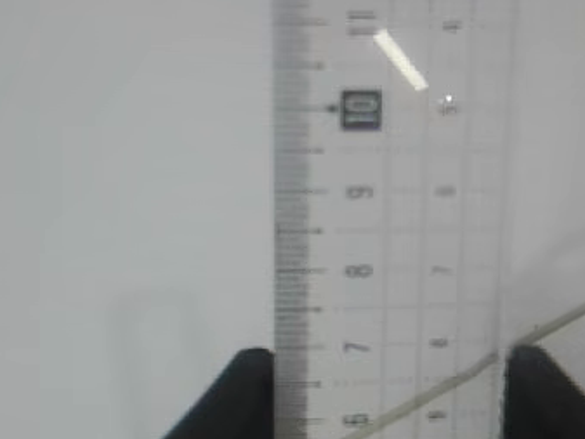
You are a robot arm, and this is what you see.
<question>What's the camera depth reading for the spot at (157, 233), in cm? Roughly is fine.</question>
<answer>39 cm.</answer>
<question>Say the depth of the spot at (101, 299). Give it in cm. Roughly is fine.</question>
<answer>37 cm.</answer>
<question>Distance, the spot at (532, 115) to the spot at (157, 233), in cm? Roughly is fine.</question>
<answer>19 cm.</answer>
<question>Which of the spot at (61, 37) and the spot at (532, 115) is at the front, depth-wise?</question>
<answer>The spot at (532, 115).</answer>
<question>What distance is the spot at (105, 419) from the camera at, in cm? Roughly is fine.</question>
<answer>32 cm.</answer>
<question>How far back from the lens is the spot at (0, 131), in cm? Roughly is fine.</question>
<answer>47 cm.</answer>
